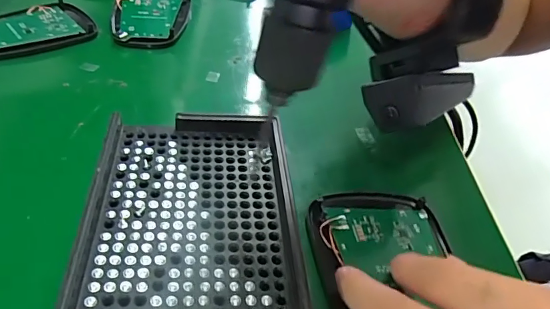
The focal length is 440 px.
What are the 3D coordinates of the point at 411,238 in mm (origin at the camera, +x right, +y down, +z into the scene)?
(64, 40, 218)

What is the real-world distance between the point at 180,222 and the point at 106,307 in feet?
0.15

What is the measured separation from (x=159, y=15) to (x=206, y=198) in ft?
0.70

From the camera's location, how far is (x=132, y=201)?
0.662 ft

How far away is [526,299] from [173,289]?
0.387ft

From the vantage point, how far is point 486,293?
0.14 metres

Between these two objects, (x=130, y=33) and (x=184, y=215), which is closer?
(x=184, y=215)

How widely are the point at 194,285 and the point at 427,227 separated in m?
0.12

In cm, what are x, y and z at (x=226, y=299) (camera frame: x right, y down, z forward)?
(-1.9, 5.6, 17.3)

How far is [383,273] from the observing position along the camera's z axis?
0.20 meters

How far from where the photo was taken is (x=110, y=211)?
0.642ft

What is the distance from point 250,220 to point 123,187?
6.2cm

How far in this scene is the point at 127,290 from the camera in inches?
6.69

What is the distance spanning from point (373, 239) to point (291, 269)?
0.154 feet

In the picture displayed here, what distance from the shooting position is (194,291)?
6.82 inches

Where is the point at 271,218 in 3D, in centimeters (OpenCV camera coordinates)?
(-0.2, 2.9, 20.5)

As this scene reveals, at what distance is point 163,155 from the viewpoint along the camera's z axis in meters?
0.23

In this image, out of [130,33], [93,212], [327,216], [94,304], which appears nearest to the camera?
[94,304]

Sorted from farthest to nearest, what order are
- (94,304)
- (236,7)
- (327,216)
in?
(236,7) → (327,216) → (94,304)

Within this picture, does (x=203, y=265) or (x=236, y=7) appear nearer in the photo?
(x=203, y=265)

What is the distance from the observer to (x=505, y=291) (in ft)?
0.46

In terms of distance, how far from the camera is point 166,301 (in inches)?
6.64

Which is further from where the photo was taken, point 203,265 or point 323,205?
point 323,205
